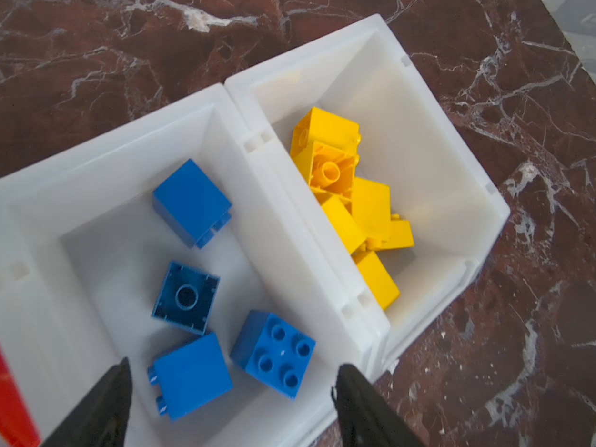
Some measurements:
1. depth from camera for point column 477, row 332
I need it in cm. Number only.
29.8
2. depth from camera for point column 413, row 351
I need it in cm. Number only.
27.0
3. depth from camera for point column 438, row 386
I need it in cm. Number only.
27.3
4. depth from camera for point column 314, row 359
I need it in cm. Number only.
20.8
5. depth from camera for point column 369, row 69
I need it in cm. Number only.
22.5
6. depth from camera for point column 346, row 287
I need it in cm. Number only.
16.4
